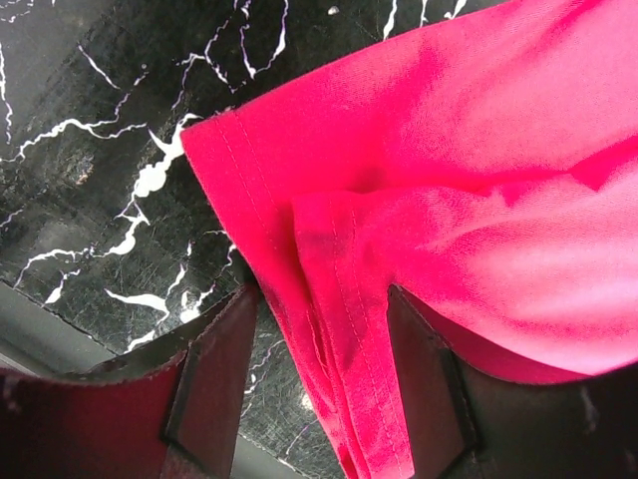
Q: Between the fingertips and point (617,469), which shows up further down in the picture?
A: point (617,469)
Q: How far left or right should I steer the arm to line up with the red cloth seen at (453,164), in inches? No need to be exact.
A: right 2 inches
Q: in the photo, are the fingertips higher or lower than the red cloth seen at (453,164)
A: lower
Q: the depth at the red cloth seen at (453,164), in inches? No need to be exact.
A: 6 inches
